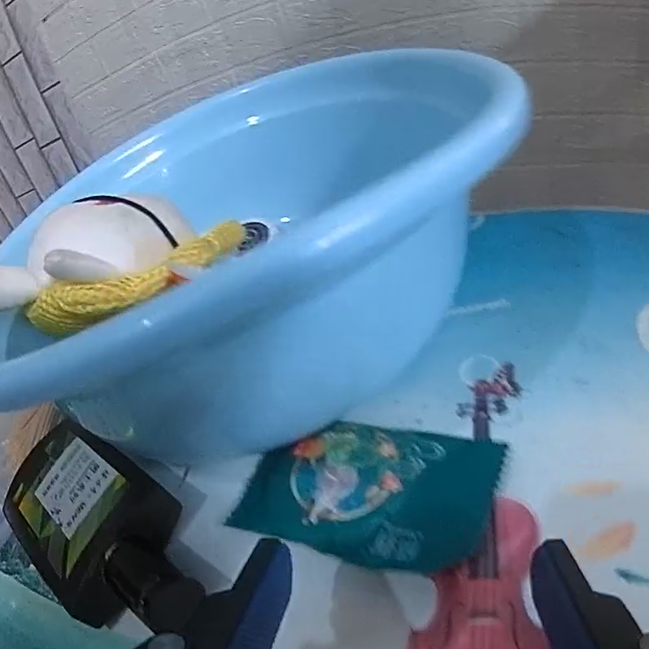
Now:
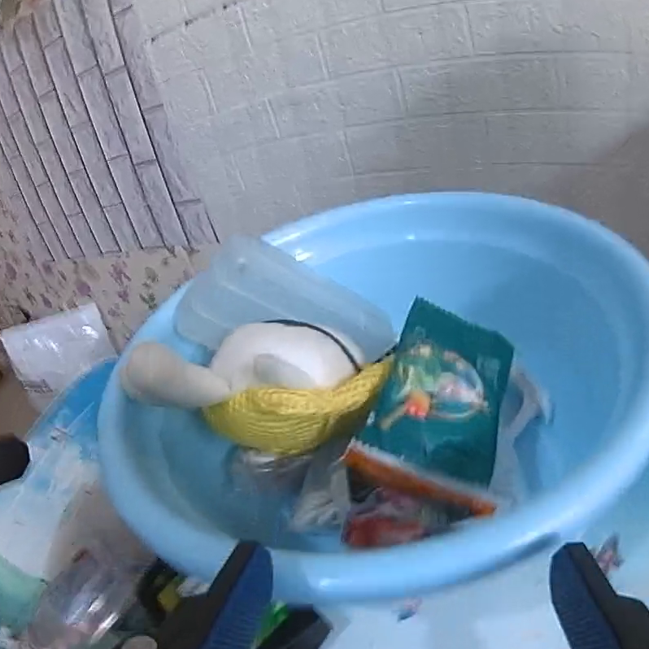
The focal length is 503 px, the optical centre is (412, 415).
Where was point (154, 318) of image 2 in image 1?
[15, 231]
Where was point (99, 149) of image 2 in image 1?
[6, 139]
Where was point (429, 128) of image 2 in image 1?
[318, 53]
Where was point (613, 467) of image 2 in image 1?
[413, 177]
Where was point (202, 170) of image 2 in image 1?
[104, 138]
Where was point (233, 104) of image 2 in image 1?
[126, 66]
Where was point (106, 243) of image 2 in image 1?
hidden
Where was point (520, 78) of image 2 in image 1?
out of view
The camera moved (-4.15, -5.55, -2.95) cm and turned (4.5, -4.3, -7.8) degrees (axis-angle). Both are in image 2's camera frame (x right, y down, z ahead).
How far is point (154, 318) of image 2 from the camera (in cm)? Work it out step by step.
Match in image 1: (15, 231)
Lens distortion: too large to triangulate
Estimated depth ≈ 24.2 cm
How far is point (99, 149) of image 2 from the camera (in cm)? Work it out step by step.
Match in image 1: (6, 139)
Lens distortion: too large to triangulate
Estimated depth ≈ 72.1 cm
